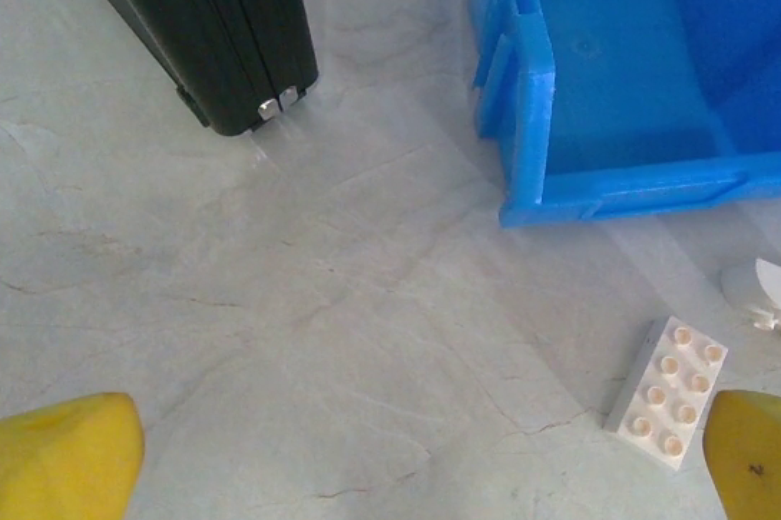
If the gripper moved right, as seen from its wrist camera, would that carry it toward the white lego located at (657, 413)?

Yes

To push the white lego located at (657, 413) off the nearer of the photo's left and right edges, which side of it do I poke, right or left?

Left

